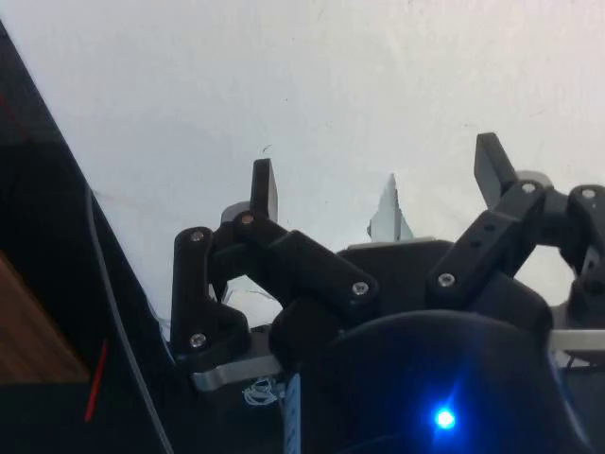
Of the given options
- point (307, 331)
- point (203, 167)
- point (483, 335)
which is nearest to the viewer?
point (483, 335)

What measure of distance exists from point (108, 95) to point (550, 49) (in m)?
0.450

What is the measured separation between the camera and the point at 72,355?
1.128 m

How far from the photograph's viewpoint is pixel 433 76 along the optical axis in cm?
58.9

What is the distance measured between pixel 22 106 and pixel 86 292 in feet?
1.575

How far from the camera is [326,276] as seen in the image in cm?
14.4

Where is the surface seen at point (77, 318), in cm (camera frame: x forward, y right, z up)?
(124.7, -48.7, -17.5)

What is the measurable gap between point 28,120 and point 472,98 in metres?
1.160

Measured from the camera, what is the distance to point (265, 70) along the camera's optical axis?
58.4 centimetres

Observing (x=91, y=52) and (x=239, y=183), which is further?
(x=239, y=183)

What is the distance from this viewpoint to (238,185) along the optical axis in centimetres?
70.7

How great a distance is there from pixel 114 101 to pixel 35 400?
80.4 cm

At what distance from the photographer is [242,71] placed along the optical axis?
58.6 centimetres

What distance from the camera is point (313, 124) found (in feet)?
2.086

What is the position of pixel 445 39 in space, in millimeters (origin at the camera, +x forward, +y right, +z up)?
(558, 136, 191)

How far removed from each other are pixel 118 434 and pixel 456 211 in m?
0.787

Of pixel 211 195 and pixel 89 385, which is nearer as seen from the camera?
pixel 211 195

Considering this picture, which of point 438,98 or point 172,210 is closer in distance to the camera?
point 438,98

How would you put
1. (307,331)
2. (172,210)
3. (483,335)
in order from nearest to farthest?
(483,335)
(307,331)
(172,210)

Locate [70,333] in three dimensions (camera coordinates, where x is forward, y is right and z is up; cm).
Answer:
(122.7, -49.5, -20.4)

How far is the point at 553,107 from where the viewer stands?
0.617 meters

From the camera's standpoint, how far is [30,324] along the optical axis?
104.8 centimetres

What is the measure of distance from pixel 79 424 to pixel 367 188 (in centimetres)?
79.3
